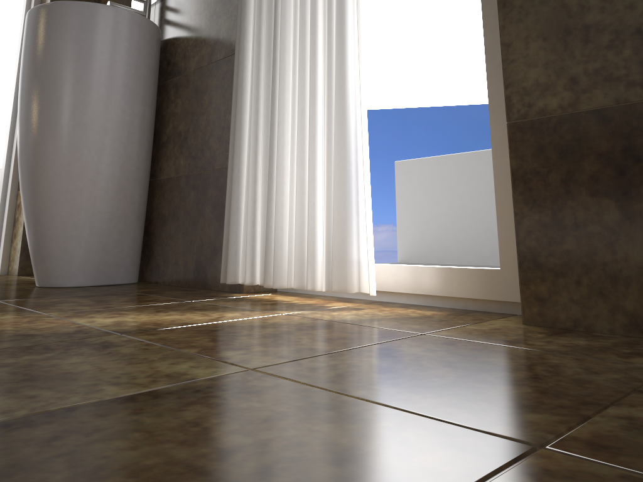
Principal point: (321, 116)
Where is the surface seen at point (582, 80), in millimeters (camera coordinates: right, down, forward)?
(445, -61, 926)

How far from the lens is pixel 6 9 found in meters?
2.77

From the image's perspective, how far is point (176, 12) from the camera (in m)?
2.02

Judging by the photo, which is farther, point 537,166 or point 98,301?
point 98,301

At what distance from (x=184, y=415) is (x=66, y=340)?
44 centimetres

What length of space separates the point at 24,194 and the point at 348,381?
151 centimetres

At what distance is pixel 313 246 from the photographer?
4.14 feet

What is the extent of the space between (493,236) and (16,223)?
113 inches

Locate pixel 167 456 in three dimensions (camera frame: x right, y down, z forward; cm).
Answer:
(-10, 23, 37)

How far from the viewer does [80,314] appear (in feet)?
3.53

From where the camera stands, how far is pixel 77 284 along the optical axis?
1.69m

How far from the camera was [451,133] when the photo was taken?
50.9 ft

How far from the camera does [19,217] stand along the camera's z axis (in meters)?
2.33

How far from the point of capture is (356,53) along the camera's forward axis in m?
1.31

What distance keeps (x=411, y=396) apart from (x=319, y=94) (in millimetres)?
913

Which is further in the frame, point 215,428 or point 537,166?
point 537,166

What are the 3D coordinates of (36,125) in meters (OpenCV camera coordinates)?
(-0.89, 0.03, 1.70)

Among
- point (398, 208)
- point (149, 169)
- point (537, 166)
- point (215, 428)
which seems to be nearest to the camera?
point (215, 428)

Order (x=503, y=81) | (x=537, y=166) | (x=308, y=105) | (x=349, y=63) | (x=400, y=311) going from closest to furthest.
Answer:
(x=537, y=166), (x=503, y=81), (x=400, y=311), (x=349, y=63), (x=308, y=105)

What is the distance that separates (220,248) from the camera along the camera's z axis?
1.60m

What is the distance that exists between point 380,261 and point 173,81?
45.9 ft

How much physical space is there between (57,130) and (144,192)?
0.35 meters

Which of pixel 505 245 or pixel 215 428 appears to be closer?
pixel 215 428
